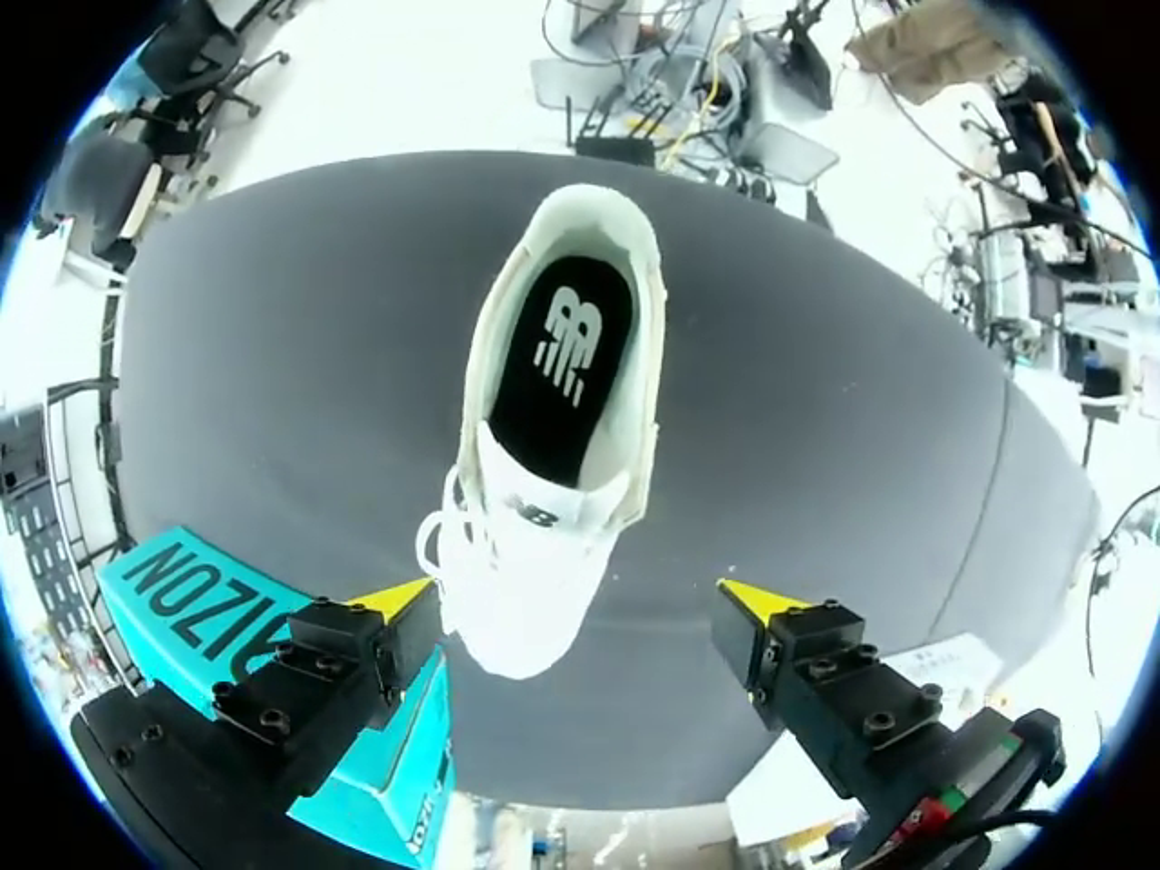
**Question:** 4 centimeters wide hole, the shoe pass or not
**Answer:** nope

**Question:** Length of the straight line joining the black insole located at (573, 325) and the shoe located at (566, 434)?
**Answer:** 5.9 centimeters

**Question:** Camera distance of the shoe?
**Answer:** 21.0 centimeters

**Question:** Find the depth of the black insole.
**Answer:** 18.9 centimeters

